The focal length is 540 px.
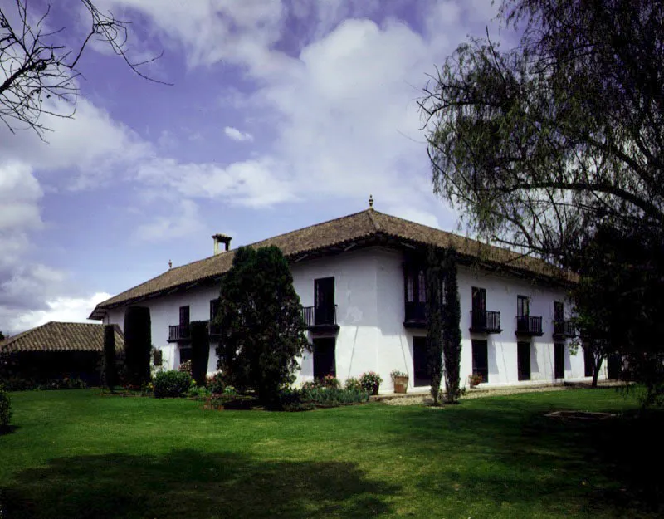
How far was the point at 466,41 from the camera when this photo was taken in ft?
31.2

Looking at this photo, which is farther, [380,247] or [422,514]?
[380,247]

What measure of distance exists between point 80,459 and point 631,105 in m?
9.47

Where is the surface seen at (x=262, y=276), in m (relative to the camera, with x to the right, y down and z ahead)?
(-2.03, 0.49, 15.77)

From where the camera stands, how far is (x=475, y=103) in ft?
30.4

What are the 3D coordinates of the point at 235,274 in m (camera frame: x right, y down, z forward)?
(-2.89, 0.45, 16.09)

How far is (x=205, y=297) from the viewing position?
28875 millimetres

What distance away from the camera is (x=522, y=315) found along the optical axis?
27.2 m

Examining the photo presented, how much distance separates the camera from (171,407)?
630 inches

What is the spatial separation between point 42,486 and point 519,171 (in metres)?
7.96

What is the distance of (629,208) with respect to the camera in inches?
334

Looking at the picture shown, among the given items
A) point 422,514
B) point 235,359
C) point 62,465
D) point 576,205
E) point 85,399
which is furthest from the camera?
point 85,399

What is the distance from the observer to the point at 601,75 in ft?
25.8

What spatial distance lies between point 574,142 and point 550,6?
2.12 m

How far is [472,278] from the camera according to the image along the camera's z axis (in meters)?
24.2

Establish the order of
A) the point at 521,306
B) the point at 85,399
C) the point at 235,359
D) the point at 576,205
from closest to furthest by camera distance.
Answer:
1. the point at 576,205
2. the point at 235,359
3. the point at 85,399
4. the point at 521,306

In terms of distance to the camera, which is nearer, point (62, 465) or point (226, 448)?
point (62, 465)

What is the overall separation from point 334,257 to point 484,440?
12943 millimetres

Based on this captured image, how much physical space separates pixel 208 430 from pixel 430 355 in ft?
23.7

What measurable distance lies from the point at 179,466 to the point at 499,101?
7546 millimetres

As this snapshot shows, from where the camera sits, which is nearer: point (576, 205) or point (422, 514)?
point (422, 514)

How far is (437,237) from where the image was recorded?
2584cm

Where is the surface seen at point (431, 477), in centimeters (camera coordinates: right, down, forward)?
(128, 281, 696)
